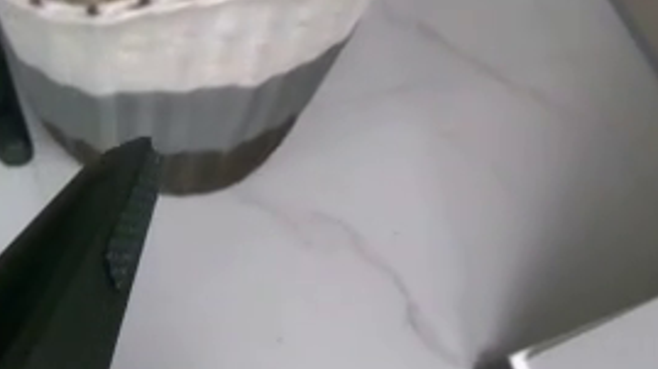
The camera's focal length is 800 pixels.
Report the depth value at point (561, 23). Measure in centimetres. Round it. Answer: 127 centimetres
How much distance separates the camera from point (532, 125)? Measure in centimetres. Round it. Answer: 116 centimetres
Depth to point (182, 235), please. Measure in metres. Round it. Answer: 0.94 metres
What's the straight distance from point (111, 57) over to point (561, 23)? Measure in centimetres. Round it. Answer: 89 centimetres
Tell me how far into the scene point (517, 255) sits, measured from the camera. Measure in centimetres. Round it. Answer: 107 centimetres
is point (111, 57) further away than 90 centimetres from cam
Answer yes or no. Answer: No
